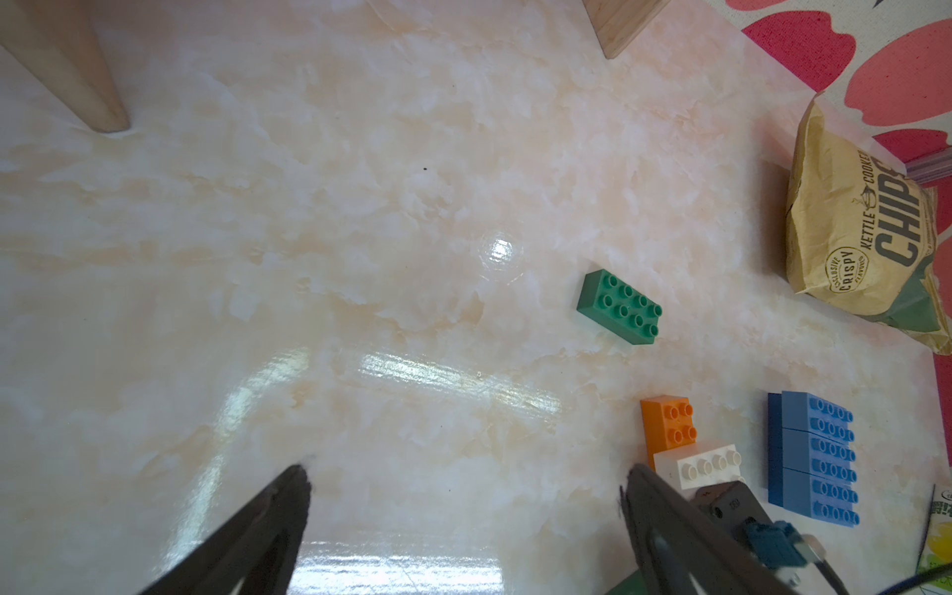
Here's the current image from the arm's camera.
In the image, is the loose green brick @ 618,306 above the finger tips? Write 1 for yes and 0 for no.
1.
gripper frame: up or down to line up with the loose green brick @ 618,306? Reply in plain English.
In the gripper's own frame, pointing straight at the loose green brick @ 618,306 requires the gripper to move down.
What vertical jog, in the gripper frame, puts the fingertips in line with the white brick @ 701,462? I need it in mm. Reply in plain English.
In the end effector's frame, the vertical correction needed to align with the white brick @ 701,462 is 122 millimeters down.
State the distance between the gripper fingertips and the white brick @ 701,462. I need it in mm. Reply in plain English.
The separation between the fingertips and the white brick @ 701,462 measures 228 millimeters.
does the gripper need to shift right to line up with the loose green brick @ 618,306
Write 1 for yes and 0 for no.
1
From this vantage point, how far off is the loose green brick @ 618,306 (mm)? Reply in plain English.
The range from the camera to the loose green brick @ 618,306 is 255 millimeters.
